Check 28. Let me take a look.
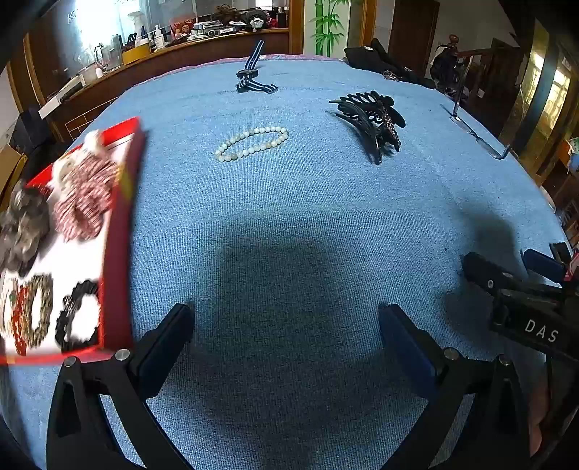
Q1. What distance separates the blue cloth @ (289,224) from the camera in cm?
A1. Approximately 14 centimetres.

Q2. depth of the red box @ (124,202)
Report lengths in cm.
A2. Approximately 14 centimetres.

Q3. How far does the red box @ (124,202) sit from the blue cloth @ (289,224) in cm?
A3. Approximately 13 centimetres.

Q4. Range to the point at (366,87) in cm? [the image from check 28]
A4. Approximately 32 centimetres.

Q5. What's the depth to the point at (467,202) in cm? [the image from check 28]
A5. Approximately 16 centimetres.

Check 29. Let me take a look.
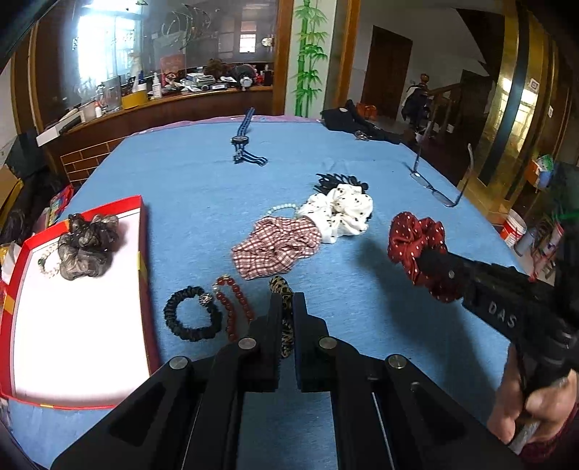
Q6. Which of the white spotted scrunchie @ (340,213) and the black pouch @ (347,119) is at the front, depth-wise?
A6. The white spotted scrunchie.

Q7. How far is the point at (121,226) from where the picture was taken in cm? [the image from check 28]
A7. Approximately 13 centimetres.

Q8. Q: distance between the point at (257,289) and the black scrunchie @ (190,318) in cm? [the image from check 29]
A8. Approximately 7 centimetres.

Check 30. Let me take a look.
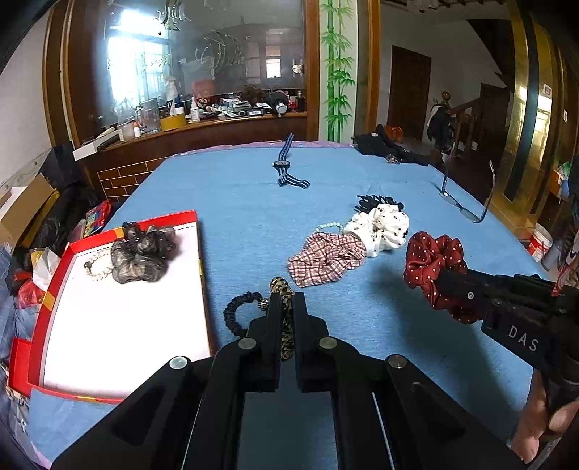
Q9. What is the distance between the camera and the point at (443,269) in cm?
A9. Approximately 14 centimetres.

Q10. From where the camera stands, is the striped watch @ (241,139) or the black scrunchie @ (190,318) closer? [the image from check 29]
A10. The black scrunchie.

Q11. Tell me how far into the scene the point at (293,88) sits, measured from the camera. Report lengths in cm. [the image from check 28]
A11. Approximately 29 centimetres.

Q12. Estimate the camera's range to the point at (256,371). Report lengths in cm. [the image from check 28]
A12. Approximately 10 centimetres.

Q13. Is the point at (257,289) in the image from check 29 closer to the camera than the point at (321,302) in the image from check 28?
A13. Nope.

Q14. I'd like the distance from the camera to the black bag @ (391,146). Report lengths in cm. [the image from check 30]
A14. Approximately 61 centimetres.

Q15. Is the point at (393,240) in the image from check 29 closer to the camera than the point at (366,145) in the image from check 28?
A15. Yep.

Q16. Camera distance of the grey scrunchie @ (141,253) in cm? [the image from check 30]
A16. Approximately 22 centimetres.

